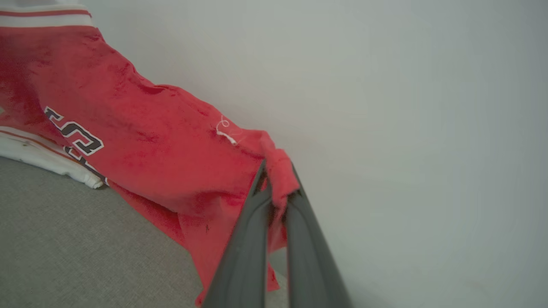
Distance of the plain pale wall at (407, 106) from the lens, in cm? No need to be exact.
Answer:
21 cm
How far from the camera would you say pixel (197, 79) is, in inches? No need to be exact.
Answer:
12 in
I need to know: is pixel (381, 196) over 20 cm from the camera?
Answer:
yes
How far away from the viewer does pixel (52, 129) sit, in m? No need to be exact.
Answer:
0.25 m
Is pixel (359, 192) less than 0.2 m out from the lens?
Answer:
no
